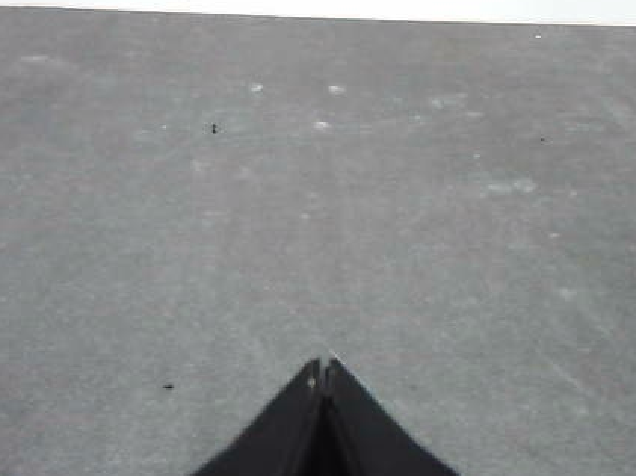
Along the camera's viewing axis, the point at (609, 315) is 33 cm out.
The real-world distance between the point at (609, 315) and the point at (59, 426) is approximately 25 cm.
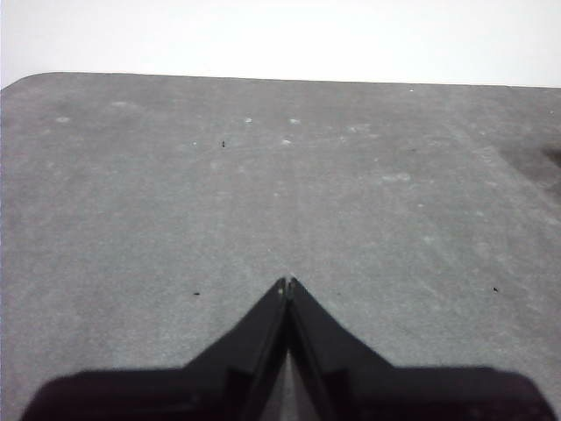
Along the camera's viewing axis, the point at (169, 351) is 24 cm out.
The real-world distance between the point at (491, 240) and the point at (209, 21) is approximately 55 cm.
